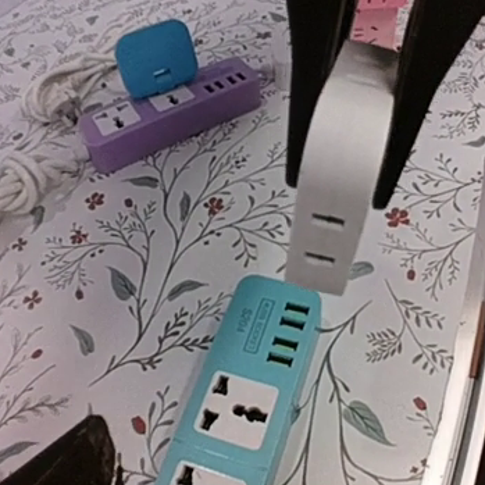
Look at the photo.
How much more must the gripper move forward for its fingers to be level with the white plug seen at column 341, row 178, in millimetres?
31 millimetres.
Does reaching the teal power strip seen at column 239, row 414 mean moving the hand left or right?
For the teal power strip seen at column 239, row 414, it's left.
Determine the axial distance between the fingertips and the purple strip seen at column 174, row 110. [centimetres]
About 30 centimetres, forward only.
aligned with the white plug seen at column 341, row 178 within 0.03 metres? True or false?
False.
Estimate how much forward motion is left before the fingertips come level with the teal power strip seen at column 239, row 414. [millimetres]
About 88 millimetres, forward only.
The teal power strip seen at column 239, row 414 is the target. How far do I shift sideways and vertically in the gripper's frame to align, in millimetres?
The in-plane displacement from the gripper axis to the teal power strip seen at column 239, row 414 amounts to 37 millimetres to the left and 92 millimetres down.
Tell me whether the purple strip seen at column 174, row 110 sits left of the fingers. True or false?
True.
